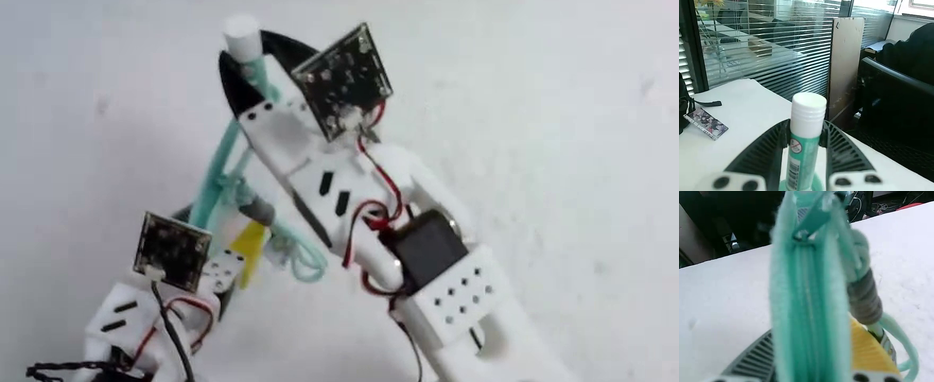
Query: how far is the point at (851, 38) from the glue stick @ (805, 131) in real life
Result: 109.9 cm
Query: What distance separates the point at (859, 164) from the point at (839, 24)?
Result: 98.0 cm
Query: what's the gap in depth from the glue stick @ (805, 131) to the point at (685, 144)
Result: 29.5 cm
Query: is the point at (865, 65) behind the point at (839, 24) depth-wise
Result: no
